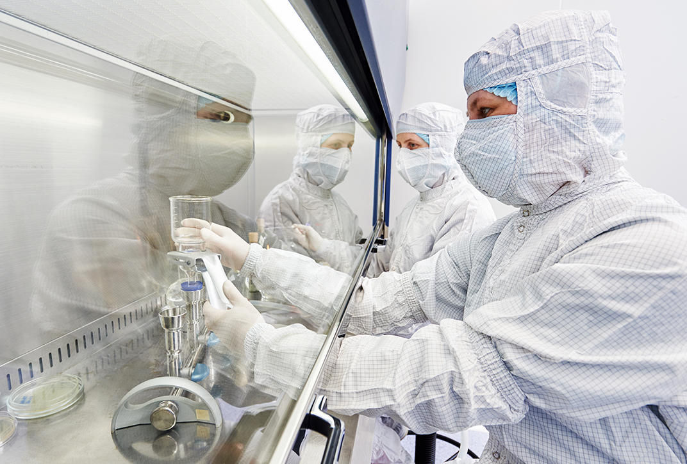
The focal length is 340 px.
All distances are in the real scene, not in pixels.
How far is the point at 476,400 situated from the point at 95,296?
607mm

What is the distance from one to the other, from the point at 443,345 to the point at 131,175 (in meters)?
0.56

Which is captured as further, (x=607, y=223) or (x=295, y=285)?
(x=295, y=285)

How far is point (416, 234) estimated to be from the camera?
1761 mm

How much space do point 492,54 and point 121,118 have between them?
727 mm

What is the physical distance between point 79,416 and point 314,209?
2.03 ft

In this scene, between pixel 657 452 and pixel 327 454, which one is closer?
pixel 327 454

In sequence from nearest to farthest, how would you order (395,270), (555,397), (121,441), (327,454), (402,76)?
(121,441) < (327,454) < (555,397) < (395,270) < (402,76)

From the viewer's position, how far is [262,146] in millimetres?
527

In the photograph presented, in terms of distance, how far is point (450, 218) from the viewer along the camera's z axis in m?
1.67

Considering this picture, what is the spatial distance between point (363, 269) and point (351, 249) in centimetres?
10

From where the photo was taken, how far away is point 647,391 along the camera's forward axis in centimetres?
50

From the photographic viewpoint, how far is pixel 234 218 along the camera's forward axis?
0.54m

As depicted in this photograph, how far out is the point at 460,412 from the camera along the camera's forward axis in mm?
586

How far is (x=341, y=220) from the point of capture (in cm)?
118

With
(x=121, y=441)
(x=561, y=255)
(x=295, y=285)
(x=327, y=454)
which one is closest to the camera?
(x=121, y=441)

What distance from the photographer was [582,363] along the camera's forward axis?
0.52 m

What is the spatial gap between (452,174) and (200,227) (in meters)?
1.60

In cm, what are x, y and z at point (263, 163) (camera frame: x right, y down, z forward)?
(-13, -11, 54)

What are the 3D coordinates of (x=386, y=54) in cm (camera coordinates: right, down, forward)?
(14, -59, 112)

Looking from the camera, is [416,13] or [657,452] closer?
[657,452]

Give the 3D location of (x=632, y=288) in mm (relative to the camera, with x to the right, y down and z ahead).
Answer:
(441, 87, 516)

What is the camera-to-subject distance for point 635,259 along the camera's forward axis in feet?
1.74
